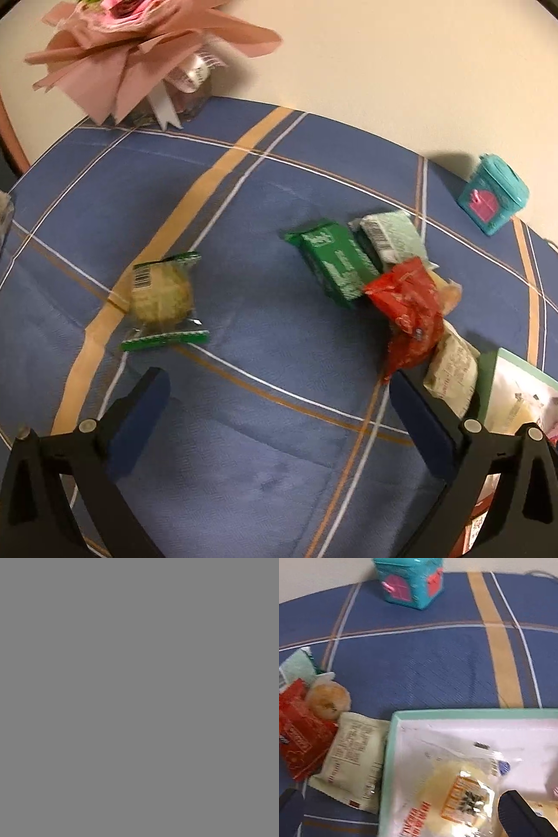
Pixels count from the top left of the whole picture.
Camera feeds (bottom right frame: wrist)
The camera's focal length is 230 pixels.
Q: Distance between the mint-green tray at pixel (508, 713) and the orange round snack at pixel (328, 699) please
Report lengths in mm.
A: Roughly 169 millimetres.
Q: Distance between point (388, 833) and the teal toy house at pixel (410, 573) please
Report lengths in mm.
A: Roughly 277 millimetres.
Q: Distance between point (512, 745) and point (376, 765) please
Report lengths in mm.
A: Roughly 122 millimetres.
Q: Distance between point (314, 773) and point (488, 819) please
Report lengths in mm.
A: Roughly 165 millimetres.
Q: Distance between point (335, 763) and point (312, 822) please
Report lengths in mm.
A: Roughly 64 millimetres.
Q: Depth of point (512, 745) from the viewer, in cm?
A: Roughly 19.8 centimetres.
